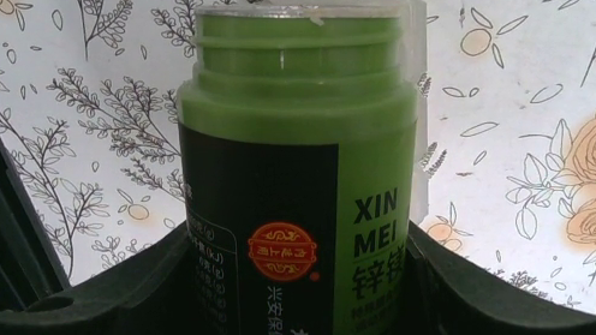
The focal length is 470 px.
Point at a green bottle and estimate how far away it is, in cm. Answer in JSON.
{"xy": [297, 105], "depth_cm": 7.8}
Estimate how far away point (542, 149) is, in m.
0.173
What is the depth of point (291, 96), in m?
0.079
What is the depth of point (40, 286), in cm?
23.8
